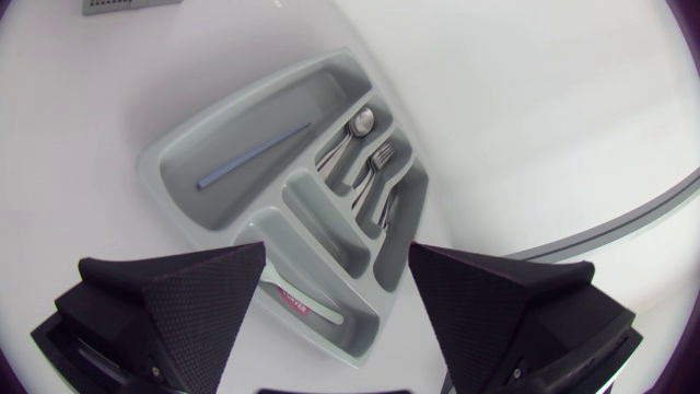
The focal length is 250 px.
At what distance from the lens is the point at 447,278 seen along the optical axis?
0.071 metres

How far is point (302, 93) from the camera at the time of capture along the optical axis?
1.079 ft

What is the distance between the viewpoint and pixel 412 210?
386mm

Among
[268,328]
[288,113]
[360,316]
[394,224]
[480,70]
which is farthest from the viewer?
[480,70]

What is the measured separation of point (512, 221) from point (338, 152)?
70.7cm

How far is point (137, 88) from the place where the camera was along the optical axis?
0.515 feet

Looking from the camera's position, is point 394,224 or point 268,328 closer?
point 268,328

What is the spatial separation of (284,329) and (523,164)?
0.731 metres

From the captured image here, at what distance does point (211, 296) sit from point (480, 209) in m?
0.836

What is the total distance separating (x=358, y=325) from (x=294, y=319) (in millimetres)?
108

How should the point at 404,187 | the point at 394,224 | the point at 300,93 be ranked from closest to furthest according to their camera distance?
the point at 300,93 → the point at 394,224 → the point at 404,187

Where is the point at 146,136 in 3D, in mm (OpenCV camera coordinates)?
(-163, -40, 159)

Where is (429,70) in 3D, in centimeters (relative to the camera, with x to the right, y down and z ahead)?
(23.6, -30.1, 58.0)

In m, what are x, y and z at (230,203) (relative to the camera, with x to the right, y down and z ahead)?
(-0.096, 0.016, 0.203)

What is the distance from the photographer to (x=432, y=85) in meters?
0.599

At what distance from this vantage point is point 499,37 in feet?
1.463

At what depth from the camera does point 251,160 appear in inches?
9.25

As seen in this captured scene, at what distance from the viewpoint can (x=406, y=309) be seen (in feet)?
1.199

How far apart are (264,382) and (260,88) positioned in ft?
0.897

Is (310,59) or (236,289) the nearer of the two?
(236,289)

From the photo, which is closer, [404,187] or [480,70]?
[404,187]

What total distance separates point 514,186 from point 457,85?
0.357 metres

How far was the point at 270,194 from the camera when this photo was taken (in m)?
0.195
